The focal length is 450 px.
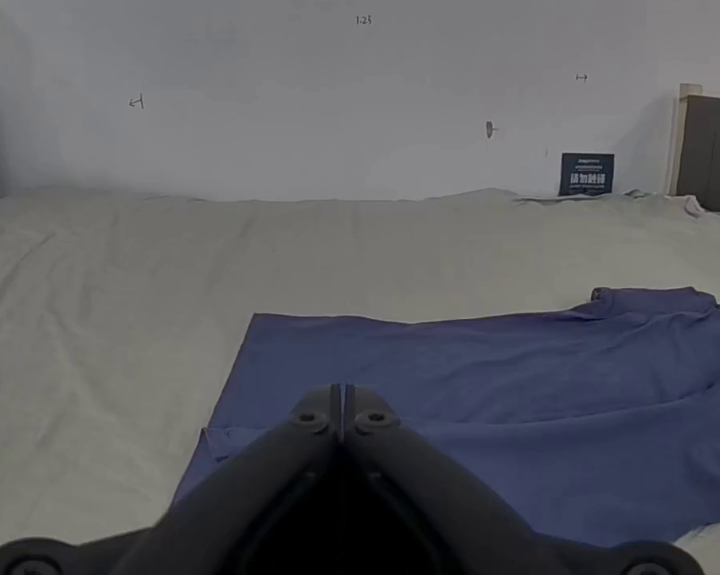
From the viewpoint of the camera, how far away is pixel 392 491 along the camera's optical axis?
0.259 feet

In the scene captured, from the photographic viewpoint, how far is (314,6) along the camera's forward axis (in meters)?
0.980

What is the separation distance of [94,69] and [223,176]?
0.511 m

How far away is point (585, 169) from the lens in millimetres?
1166

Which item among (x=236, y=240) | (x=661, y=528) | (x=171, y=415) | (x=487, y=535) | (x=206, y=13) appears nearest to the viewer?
(x=487, y=535)

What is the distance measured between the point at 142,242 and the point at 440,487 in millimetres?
844

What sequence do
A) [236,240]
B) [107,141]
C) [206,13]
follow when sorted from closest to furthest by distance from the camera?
[236,240] → [206,13] → [107,141]

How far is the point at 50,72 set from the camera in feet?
3.391

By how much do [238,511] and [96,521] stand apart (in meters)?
0.321

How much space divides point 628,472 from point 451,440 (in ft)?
0.531

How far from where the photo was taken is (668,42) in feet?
3.257

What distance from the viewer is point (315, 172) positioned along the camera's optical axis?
3.844 feet

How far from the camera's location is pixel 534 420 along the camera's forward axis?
1.343 feet

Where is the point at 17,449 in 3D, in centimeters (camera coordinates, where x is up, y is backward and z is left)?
(-16.9, -32.7, 30.7)

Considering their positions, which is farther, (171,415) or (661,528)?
(171,415)

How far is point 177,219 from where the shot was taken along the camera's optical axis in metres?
0.932

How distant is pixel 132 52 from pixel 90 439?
109.4 centimetres

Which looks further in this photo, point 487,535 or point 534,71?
point 534,71

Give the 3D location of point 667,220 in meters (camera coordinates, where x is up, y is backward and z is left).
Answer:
(0.118, -0.873, -0.700)

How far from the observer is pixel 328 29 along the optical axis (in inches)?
39.62

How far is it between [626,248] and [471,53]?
64.0 centimetres

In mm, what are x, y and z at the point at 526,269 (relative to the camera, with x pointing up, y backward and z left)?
(22, -704, -270)

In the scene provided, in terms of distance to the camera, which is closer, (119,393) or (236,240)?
(119,393)
